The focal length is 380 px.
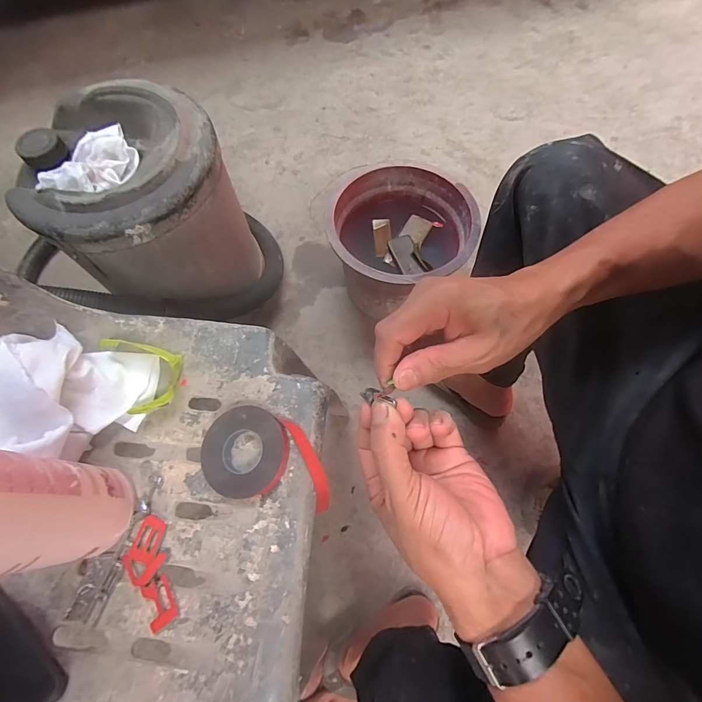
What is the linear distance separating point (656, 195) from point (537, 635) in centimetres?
33.5

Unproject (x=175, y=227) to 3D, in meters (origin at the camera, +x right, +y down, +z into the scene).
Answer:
(-0.244, -0.171, 0.527)

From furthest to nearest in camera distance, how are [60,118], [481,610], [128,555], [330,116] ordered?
[330,116]
[60,118]
[128,555]
[481,610]

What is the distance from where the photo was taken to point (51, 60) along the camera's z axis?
116.0cm

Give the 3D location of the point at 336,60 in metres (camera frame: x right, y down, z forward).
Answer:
(-0.044, -0.889, 1.163)

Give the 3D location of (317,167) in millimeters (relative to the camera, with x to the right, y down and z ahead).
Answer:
(-90, -493, 1016)

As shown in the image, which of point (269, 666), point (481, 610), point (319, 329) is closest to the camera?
point (481, 610)

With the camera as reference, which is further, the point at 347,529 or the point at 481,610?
the point at 347,529

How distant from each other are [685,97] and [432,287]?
1381 millimetres

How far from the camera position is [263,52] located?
1178mm

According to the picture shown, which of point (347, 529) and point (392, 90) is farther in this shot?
point (392, 90)

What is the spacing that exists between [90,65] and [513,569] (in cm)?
164.5

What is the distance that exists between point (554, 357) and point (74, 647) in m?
0.52

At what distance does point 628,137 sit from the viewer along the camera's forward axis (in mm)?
1028

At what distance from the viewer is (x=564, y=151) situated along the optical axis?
0.35 metres

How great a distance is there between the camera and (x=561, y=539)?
1.273 feet

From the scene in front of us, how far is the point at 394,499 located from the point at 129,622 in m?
0.27

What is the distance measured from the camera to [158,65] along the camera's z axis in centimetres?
114.6

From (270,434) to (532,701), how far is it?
0.25 meters

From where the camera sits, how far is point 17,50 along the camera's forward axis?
1.14 m

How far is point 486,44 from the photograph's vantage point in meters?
1.17

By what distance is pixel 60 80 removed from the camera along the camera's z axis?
1168mm

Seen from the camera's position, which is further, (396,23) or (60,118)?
(396,23)
